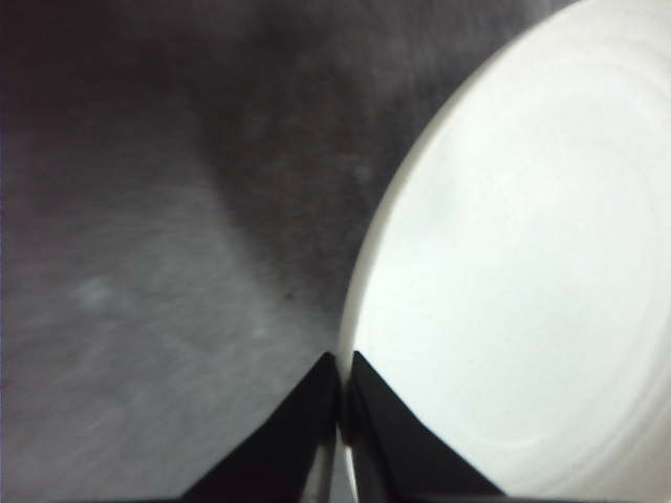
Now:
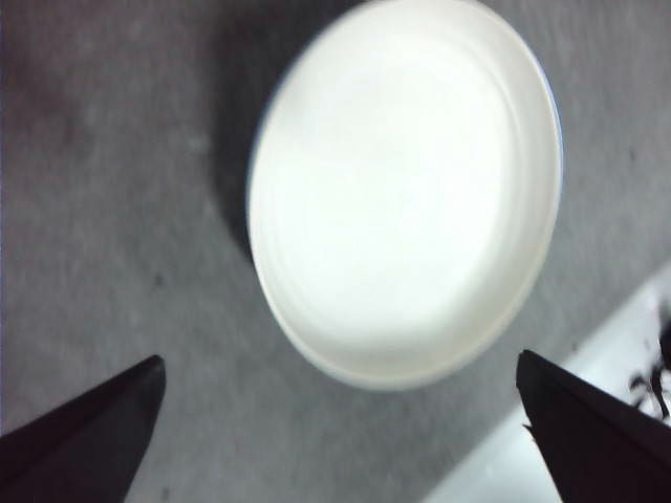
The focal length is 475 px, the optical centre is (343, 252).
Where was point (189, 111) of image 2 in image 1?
[363, 142]
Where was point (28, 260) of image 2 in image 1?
[189, 241]
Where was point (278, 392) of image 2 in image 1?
hidden
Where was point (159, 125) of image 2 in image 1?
[337, 147]
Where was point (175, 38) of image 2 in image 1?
[371, 77]
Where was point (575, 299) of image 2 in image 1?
hidden
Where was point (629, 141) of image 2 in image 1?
out of view
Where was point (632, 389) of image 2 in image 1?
out of view
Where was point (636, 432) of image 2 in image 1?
on the gripper
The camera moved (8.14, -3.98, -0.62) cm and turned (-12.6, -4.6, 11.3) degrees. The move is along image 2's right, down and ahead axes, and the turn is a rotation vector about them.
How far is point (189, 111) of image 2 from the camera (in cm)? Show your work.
Match in image 1: (363, 142)
Lens distortion: small
With the camera's turn undone = (363, 142) rotated by (12.6, 4.6, -11.3) degrees = (370, 18)
Shift in x = 370 - 189 = 181 px
Pixels from centre = 370 - 343 = 27 px
Depth = (focal length * move right - pixels from centre * move ahead) / shift = (475 * 8.14 - 27 * (-0.62)) / 181 = (3866.5 - (-16.74)) / 181 = 3883.24 / 181 = 21.5 cm
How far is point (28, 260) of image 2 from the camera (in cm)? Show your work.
Match in image 1: (189, 241)
Lens distortion: small
With the camera's turn undone = (189, 241) rotated by (12.6, 4.6, -11.3) degrees = (218, 164)
Shift in x = 218 - 28 = 190 px
Pixels from centre = 218 - 343 = -125 px
Depth = (focal length * move right - pixels from centre * move ahead) / shift = (475 * 8.14 - (-125) * (-0.62)) / 190 = (3866.5 - 77.5) / 190 = 3789 / 190 = 19.9 cm
